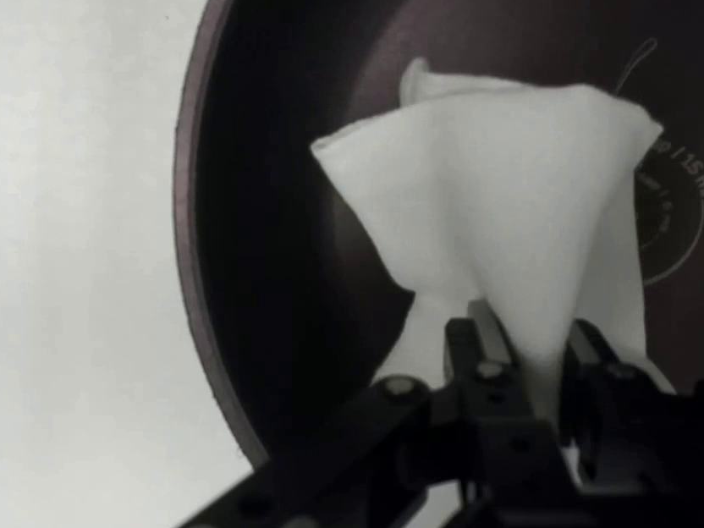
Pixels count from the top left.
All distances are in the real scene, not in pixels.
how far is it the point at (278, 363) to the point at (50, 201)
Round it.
4 inches
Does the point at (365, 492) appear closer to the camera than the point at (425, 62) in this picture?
yes
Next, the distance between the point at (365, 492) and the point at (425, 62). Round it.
6 inches
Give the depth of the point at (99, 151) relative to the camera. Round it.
10 inches
